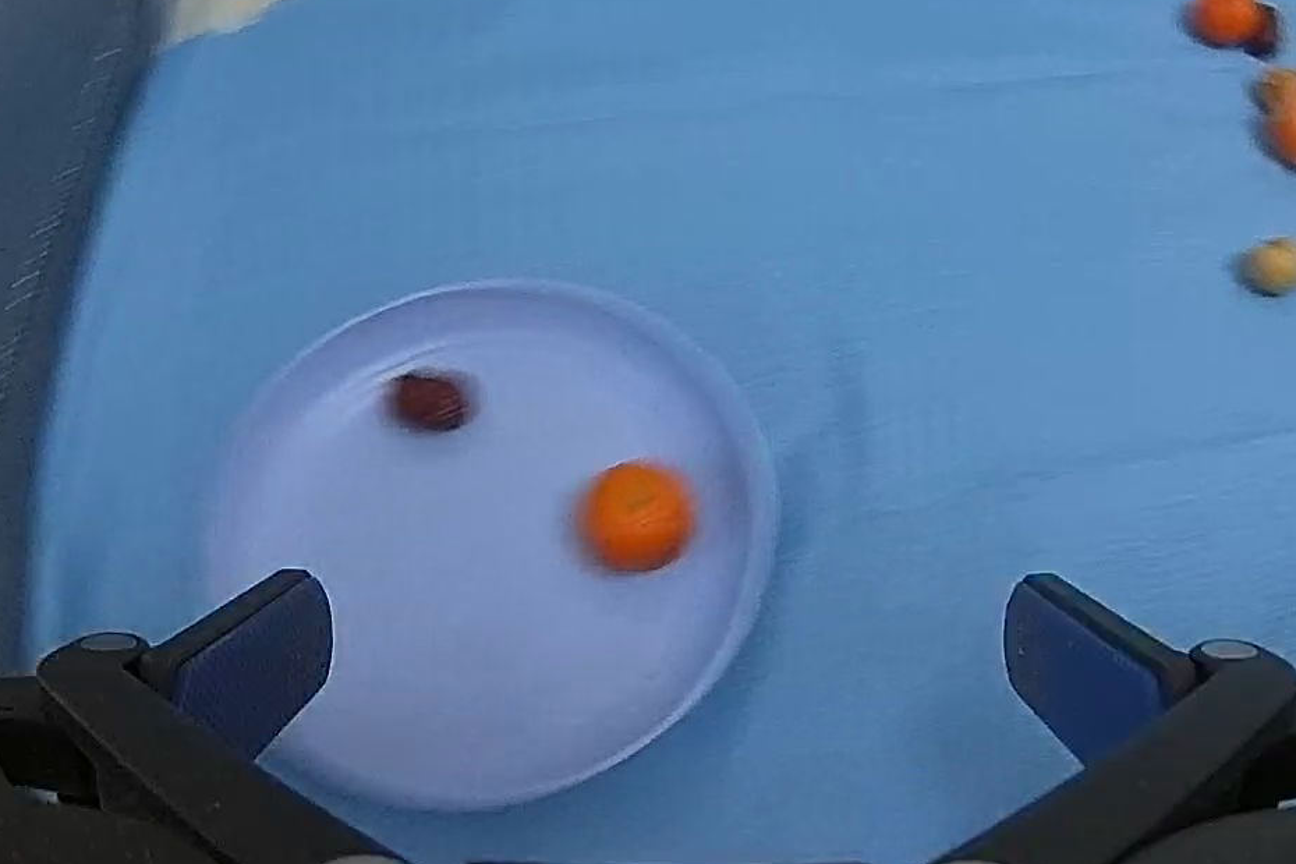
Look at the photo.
Question: Suppose the orange fruit at (637, 512) gets towed away from the small dark red fruit at (431, 400). Which side of the orange fruit at (637, 512) is at the front, right or left?
Answer: right

Question: In a left-right mirrored copy of the photo, which side of the small dark red fruit at (431, 400) is the orange fruit at (637, 512) on, left or right?
Answer: left

Question: In an upside-down mirrored copy of this picture, flipped only top to bottom, which half holds the part of the pale blue plate at (372, 697): right or left?
Answer: left

